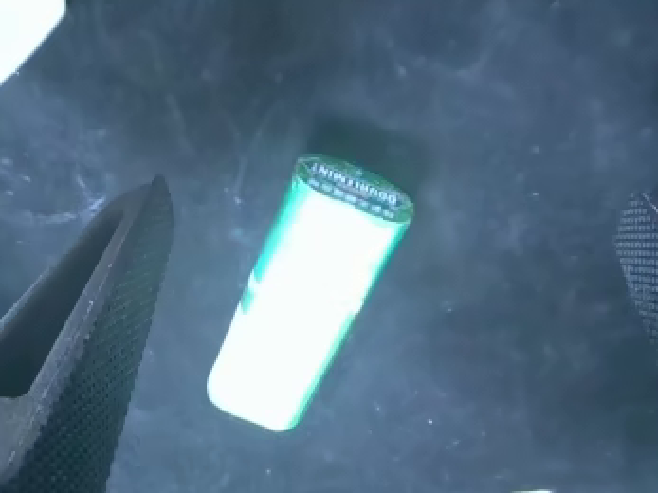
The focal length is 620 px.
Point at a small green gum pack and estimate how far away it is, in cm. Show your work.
Location: (310, 292)
Opposite edges: (250, 272), (355, 315)
Apparent size = √((355 - 250)² + (315 - 272)²) = 113 px
Real size ≈ 3.0 cm
Distance = focal length × real size / apparent size = 620 × 3.0 / 113 = 16.5 cm
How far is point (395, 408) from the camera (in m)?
0.201
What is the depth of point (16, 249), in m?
0.181
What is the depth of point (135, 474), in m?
0.230
